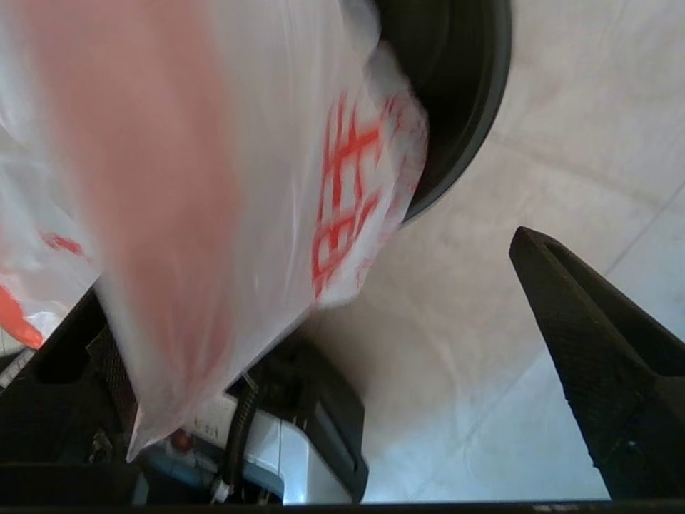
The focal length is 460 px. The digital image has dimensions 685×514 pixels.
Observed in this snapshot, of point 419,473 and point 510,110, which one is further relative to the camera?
point 419,473

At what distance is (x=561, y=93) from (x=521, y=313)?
299mm

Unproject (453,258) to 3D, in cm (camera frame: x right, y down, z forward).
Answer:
(15.1, 0.1, 64.9)

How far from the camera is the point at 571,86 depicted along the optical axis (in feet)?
1.70

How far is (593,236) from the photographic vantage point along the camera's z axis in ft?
1.96

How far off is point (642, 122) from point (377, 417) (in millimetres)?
572

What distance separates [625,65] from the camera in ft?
1.64

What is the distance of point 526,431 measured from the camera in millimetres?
768

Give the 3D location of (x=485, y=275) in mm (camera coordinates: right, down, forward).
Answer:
(195, 26, 653)

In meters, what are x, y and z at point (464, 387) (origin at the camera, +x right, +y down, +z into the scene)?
(0.192, 0.210, 0.753)

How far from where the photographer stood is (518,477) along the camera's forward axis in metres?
0.81

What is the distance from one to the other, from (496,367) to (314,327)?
0.948 ft

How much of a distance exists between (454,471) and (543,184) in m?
0.53

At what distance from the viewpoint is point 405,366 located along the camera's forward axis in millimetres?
749

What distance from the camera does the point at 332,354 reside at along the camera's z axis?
76.2 centimetres

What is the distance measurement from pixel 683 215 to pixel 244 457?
580mm

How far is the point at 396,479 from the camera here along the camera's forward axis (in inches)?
33.67

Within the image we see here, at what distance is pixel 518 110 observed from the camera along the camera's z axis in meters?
0.54

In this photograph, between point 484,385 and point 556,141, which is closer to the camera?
point 556,141

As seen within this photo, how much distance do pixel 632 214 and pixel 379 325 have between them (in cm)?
36.0
